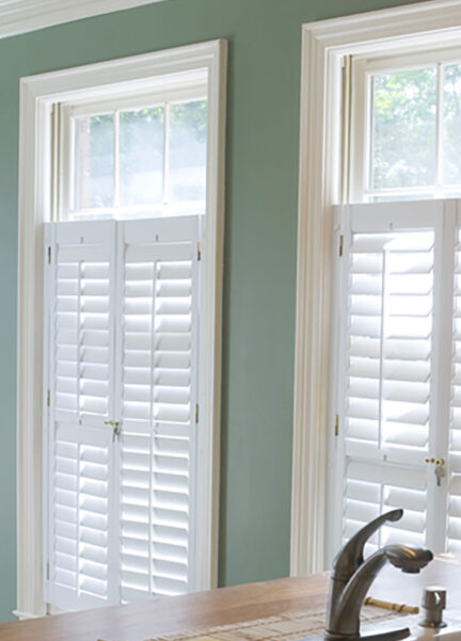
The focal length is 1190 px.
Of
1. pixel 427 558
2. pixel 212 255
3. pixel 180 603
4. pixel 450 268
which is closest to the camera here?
pixel 427 558

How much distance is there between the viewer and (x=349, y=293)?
3620 millimetres

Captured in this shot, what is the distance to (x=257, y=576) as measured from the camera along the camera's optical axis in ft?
12.7

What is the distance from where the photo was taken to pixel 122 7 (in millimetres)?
4353

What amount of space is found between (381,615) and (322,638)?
24 centimetres

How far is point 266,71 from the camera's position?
388 centimetres

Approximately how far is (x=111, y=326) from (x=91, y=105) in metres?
0.89

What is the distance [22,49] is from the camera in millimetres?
4799

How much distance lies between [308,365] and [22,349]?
145 centimetres

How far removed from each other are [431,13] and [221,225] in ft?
3.28

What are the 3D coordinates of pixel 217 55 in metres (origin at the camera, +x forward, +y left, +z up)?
(3.99, 0.04, 0.87)

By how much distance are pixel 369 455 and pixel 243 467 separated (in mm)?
521

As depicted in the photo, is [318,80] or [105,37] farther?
[105,37]

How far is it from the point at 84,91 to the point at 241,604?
2.79 meters

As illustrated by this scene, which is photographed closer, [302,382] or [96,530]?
[302,382]

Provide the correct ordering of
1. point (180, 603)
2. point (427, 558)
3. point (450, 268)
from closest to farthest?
point (427, 558) < point (180, 603) < point (450, 268)

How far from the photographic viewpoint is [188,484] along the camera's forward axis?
160 inches

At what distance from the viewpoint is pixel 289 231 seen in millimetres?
3803

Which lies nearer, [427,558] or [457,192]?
[427,558]

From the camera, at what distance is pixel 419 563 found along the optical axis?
1.69 meters

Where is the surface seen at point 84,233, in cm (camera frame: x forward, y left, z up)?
(448, 54, 32)

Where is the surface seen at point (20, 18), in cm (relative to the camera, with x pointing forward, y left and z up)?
(476, 81, 117)

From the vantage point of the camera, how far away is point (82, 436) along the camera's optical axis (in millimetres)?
4478
